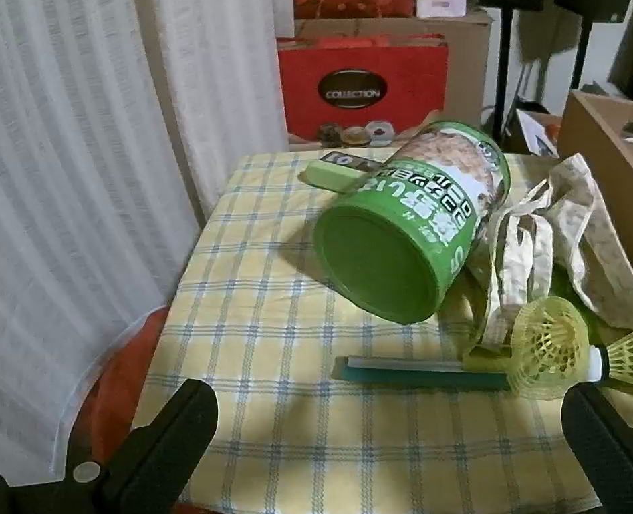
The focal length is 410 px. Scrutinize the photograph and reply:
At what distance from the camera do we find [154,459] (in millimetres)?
74

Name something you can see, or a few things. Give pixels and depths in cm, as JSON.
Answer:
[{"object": "small worktop", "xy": [272, 317], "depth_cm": 31.5}, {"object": "flat teal strip", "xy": [419, 370], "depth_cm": 25.7}]

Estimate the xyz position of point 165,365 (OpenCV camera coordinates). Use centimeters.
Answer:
(-11.9, 8.2, 29.8)

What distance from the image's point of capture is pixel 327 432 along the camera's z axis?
0.24 m

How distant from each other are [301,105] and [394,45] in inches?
7.45

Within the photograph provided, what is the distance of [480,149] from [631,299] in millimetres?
165

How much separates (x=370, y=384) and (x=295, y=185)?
0.24 meters

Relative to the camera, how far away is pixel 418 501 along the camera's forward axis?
200 millimetres

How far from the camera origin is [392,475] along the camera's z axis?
0.706 ft

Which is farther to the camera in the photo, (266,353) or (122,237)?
(122,237)

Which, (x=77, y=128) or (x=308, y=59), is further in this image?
(x=308, y=59)

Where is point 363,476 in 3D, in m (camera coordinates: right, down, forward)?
(0.024, 0.128, 0.218)

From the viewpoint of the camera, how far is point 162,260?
1.646 ft

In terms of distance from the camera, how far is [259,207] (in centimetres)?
41.8

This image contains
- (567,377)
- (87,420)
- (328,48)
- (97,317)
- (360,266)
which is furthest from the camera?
(328,48)

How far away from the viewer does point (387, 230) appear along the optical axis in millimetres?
248

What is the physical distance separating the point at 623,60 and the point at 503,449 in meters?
1.21

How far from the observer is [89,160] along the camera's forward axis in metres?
0.39
